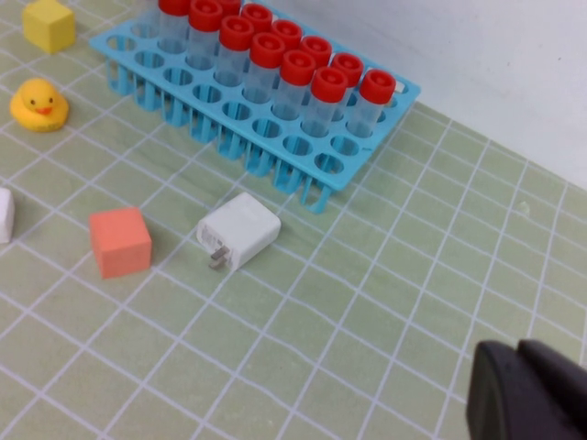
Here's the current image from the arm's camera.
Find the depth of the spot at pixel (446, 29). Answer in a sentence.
The spot at pixel (446, 29) has a depth from the camera of 585 mm.
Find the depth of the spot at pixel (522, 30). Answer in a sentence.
The spot at pixel (522, 30) has a depth from the camera of 552 mm.
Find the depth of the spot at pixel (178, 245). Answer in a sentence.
The spot at pixel (178, 245) has a depth from the camera of 444 mm.
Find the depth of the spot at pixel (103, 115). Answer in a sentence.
The spot at pixel (103, 115) has a depth from the camera of 513 mm.
